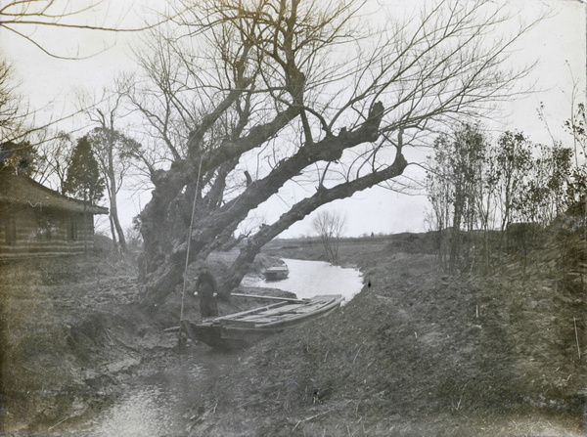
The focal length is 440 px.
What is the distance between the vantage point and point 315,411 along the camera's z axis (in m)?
5.00

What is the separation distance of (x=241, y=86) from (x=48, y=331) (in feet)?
20.4

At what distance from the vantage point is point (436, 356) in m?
5.05

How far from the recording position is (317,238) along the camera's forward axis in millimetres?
26516

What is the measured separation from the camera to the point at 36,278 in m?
11.8

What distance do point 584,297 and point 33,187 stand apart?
1755 centimetres

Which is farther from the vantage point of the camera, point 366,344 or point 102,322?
point 102,322

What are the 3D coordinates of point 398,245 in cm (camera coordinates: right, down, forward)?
(527, 137, 2228)

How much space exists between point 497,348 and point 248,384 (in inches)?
145

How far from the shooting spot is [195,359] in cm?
994

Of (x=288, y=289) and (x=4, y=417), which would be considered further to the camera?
(x=288, y=289)

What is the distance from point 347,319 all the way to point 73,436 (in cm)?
492

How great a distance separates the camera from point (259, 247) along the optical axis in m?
15.0

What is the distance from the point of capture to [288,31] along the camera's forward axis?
807 cm

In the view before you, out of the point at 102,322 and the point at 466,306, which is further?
the point at 102,322

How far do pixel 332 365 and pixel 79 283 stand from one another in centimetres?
964

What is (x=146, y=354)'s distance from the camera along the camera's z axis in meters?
9.82

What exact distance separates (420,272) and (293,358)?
21.2 ft

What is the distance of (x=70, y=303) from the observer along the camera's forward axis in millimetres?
9477

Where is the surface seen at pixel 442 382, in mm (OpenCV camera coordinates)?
(1517, 1672, 4520)

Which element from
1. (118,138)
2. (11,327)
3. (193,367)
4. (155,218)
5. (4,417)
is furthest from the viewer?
(118,138)

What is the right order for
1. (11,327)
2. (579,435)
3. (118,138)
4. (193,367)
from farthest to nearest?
(118,138) > (193,367) > (11,327) > (579,435)

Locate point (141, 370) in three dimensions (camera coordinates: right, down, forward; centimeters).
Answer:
(-304, 303, 888)
